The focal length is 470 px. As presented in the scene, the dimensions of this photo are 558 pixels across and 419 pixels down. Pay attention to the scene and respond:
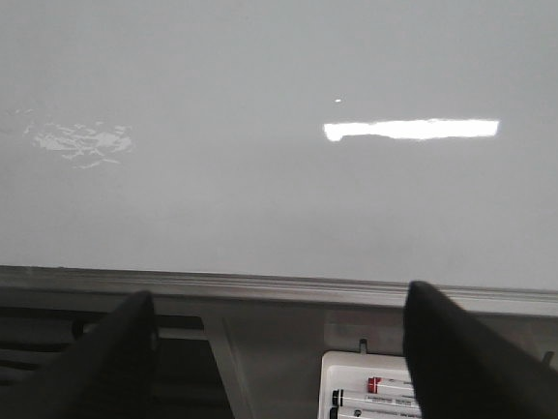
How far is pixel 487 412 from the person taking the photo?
0.249 ft

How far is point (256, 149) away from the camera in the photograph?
0.347 m

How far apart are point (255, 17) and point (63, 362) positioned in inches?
11.72

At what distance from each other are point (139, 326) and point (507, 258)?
0.292 metres

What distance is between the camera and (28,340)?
0.523m

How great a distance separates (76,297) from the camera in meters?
0.401

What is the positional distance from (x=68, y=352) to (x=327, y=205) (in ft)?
0.890

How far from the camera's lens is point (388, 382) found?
451mm

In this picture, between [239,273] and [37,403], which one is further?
[239,273]

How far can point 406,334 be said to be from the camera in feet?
0.372

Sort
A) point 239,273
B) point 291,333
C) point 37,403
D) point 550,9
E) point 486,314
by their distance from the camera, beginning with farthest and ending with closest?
point 291,333
point 239,273
point 486,314
point 550,9
point 37,403

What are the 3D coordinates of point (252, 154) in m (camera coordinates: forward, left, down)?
(0.348, 0.019, -0.041)

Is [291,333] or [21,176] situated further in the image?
[291,333]

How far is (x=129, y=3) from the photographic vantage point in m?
0.347

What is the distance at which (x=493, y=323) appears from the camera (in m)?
0.349

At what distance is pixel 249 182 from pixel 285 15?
0.395 ft

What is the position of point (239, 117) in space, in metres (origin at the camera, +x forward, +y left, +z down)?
(0.346, 0.029, -0.068)

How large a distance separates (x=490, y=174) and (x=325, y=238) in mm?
121

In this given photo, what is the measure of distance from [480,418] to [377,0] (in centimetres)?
29.4

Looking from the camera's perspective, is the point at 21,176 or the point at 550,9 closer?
the point at 550,9

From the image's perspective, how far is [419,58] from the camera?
1.033 ft

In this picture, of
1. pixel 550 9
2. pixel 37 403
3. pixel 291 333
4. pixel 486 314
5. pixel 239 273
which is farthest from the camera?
pixel 291 333

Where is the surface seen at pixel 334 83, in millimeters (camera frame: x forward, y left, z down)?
(328, -39, -88)
